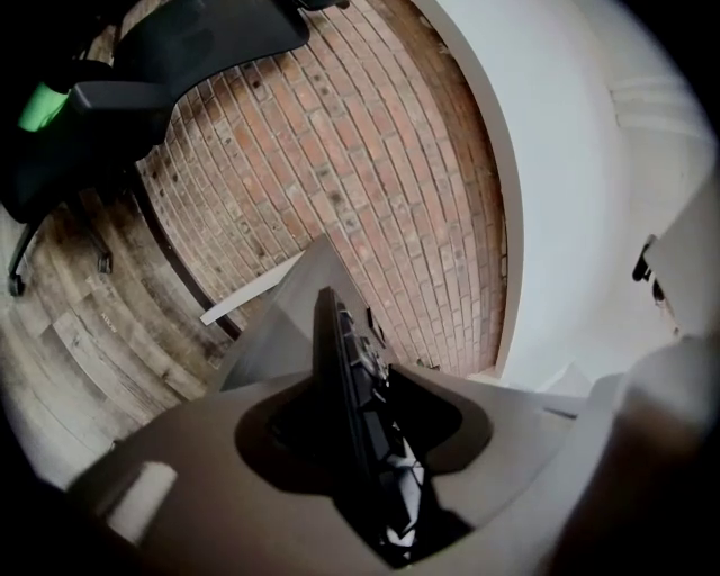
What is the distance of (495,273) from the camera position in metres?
0.684

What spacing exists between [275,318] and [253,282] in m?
0.516

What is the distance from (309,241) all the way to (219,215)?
1.208 ft

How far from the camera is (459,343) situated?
0.904 meters

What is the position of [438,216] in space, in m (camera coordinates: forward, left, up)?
(0.553, -0.274, 0.250)

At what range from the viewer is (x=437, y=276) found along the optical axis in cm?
67.1

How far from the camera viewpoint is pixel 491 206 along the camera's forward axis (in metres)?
0.534

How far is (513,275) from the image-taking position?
0.594 m

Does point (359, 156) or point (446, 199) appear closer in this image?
point (359, 156)

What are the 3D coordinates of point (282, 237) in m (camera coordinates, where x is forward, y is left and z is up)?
(0.555, 0.281, 0.170)

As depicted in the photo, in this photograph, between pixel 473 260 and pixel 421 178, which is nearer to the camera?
pixel 421 178

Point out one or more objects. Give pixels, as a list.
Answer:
- keyboard (359,383)

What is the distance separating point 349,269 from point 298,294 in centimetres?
38.8

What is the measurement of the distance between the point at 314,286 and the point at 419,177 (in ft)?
1.597

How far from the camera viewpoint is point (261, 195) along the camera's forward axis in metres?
0.478

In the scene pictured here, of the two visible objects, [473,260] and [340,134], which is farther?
[473,260]

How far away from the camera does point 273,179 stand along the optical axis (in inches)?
18.05

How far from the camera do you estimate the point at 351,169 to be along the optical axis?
0.467 meters
